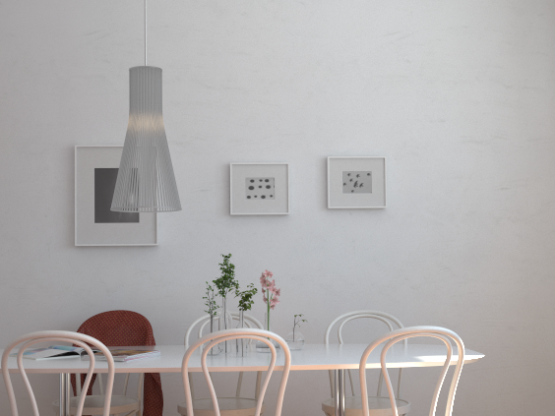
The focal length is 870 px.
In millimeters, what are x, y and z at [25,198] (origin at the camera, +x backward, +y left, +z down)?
(-4531, 1318, -51)

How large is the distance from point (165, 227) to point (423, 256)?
1.37m

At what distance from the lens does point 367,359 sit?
3.34 meters

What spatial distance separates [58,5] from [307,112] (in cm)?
143

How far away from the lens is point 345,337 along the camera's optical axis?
15.0 feet

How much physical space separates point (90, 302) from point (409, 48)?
2.16 m

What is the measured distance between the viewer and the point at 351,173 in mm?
4597

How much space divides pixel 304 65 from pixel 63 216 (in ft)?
4.93

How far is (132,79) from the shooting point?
358 centimetres

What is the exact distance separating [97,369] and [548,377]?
2594mm

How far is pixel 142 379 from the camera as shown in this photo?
163 inches

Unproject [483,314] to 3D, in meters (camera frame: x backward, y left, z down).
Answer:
(-4.63, -1.09, 0.56)

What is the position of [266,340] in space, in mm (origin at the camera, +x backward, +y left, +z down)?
(-3036, 40, 465)

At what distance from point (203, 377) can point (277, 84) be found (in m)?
1.59

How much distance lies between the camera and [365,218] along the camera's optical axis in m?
4.63

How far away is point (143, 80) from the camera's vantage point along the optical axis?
3.56m

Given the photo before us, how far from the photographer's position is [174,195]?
3539mm

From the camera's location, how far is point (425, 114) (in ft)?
15.4
